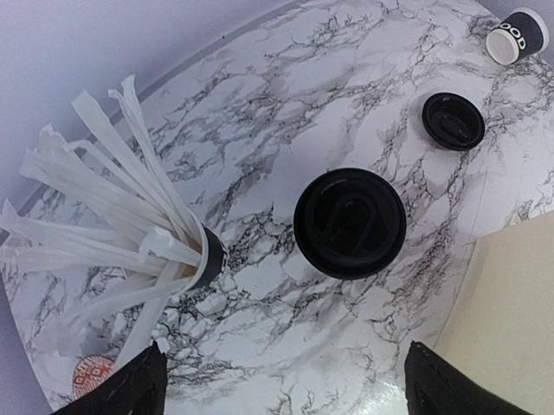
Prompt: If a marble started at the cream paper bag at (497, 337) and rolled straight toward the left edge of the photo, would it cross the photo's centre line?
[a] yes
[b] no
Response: a

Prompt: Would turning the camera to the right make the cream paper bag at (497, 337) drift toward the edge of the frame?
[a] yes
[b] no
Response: b

